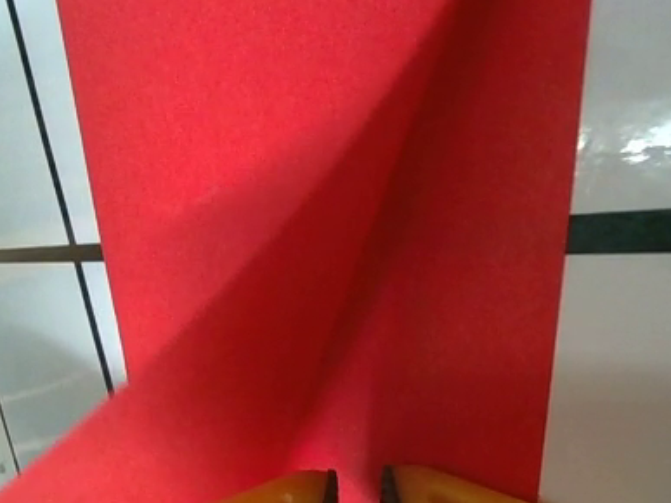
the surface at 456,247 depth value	7.6 cm
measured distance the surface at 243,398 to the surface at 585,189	6.9 cm
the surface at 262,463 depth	11.5 cm
